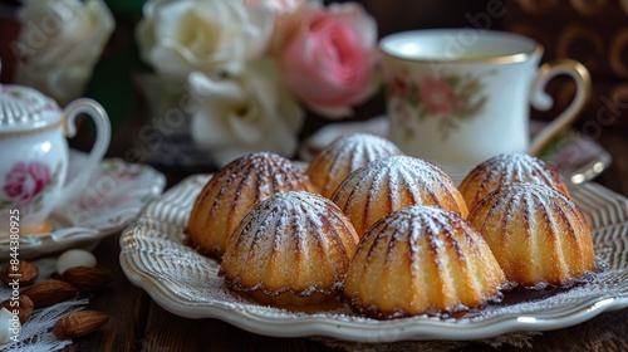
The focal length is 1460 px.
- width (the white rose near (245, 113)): 0.059 metres
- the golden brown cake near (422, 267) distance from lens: 0.519 metres
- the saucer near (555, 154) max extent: 0.156 metres
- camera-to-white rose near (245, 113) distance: 0.778 metres
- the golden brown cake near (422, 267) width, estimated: 0.054 metres
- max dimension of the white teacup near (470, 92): 0.099 metres
